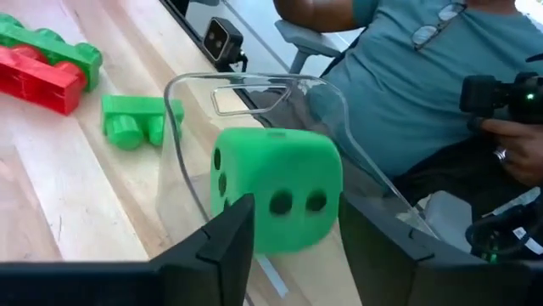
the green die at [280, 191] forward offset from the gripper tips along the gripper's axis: 3 cm
